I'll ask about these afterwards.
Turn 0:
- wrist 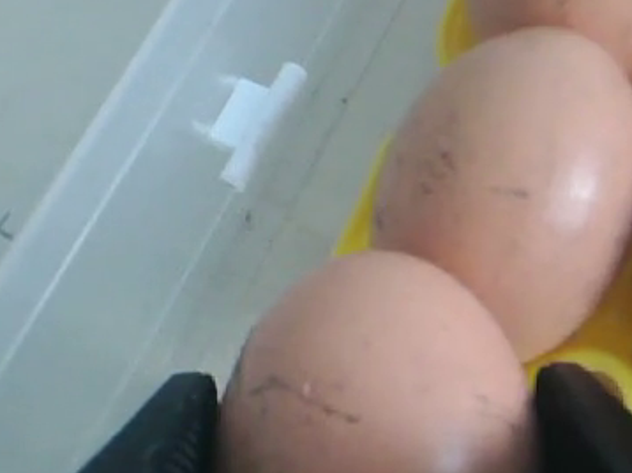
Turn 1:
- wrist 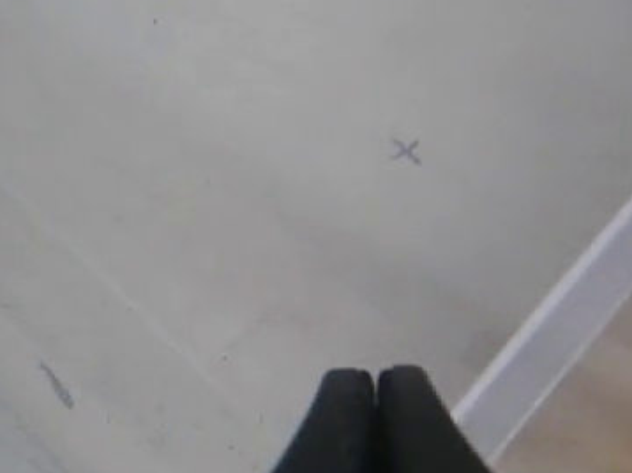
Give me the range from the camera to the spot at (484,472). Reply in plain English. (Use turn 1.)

3.5 inches or so.

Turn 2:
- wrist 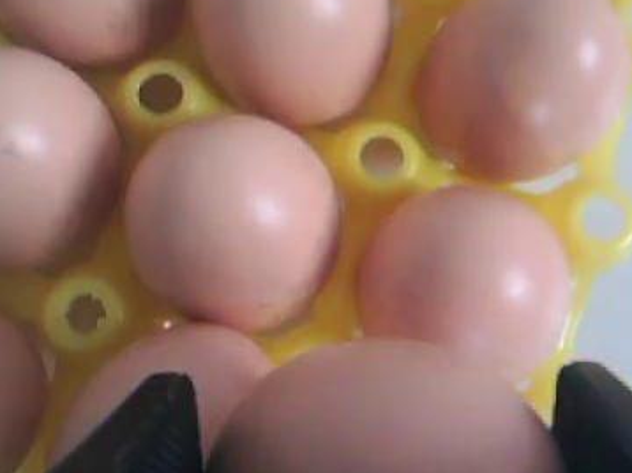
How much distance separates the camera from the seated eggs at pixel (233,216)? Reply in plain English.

About 6.2 inches.

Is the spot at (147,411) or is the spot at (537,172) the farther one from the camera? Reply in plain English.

The spot at (537,172), by depth.

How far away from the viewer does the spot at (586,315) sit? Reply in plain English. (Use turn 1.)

Depth: 8.2 inches.

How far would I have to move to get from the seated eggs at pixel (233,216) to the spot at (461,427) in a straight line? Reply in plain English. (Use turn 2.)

I get 2.8 inches.

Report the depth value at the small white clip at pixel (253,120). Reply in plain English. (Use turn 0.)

Maybe 8.6 inches.

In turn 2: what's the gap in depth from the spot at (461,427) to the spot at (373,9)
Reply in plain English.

About 3.1 inches.

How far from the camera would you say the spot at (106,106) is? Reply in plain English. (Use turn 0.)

About 8.9 inches from the camera.

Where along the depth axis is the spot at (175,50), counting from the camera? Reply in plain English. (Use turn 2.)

It's about 7.6 inches away.

